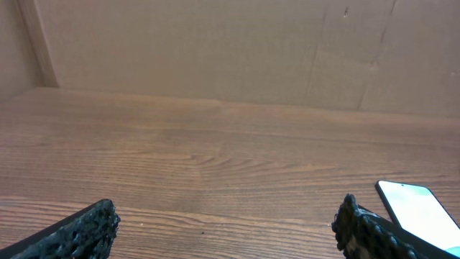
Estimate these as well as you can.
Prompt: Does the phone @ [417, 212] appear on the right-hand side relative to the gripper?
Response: yes

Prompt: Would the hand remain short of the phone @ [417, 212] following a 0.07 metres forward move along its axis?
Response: yes

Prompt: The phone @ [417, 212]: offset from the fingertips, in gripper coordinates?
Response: right by 0.251 metres; down by 0.163 metres; forward by 0.159 metres

